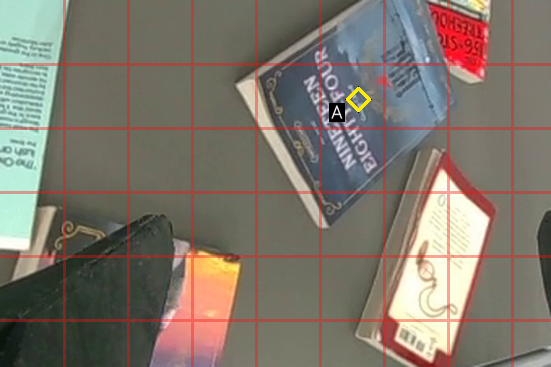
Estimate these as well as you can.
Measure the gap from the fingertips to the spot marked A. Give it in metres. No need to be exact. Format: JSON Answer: {"answer_m": 0.42}
